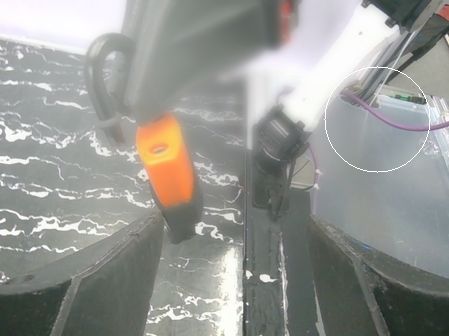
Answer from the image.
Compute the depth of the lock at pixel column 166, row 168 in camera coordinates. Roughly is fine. ~132 mm
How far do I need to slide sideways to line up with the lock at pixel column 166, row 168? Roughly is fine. left: 27 mm
